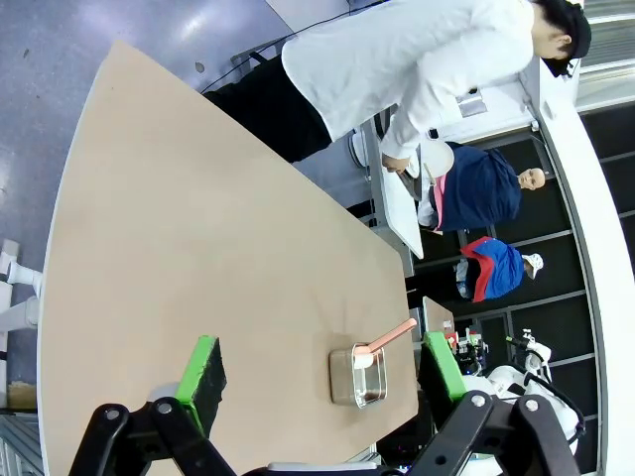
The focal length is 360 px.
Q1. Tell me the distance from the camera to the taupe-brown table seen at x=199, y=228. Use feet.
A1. 1.5 ft

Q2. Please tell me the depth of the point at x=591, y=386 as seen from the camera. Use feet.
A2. 10.7 ft

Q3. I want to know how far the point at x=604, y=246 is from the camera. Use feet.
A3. 11.1 ft

